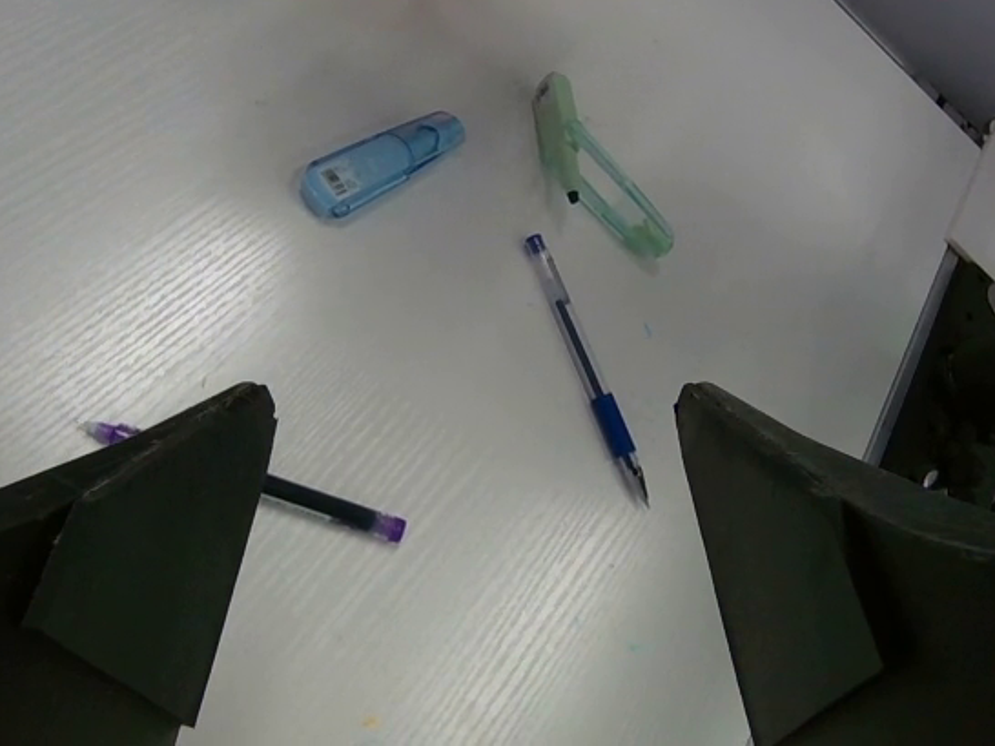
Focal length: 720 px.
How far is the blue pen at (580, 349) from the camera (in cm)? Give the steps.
Physical span ≈ 13.8 cm
Edges: (532, 235), (645, 504)
Span in pixels = √((645 − 532)² + (504 − 235)²) = 292 px
Depth = focal length × physical span ÷ span in pixels = 720 × 13.8 ÷ 292 = 34.0 cm
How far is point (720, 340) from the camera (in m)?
0.381
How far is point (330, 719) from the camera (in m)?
0.246
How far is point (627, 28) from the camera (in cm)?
44.2
